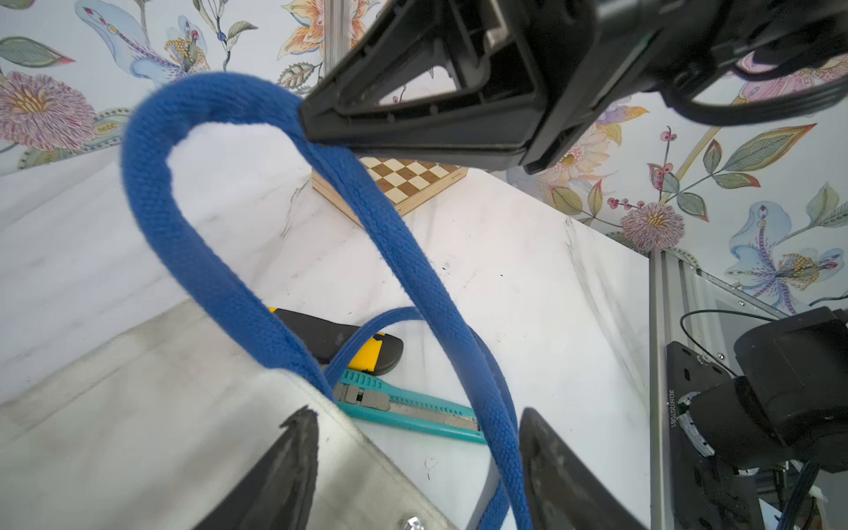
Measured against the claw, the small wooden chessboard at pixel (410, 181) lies left.
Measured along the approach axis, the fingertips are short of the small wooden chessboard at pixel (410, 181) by 14.6 in.
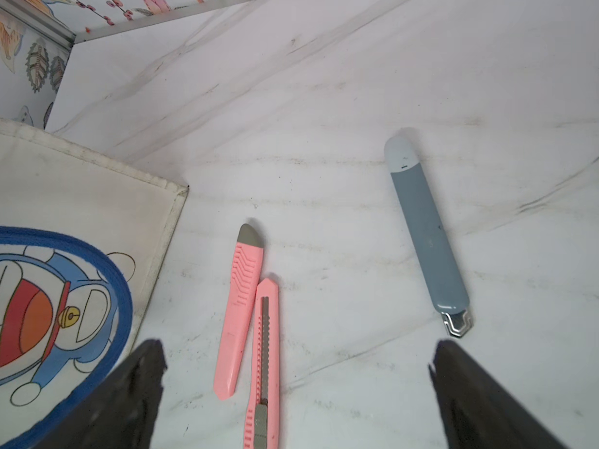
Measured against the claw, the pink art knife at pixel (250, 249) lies left.
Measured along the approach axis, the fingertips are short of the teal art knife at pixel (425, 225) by 6.8 in.
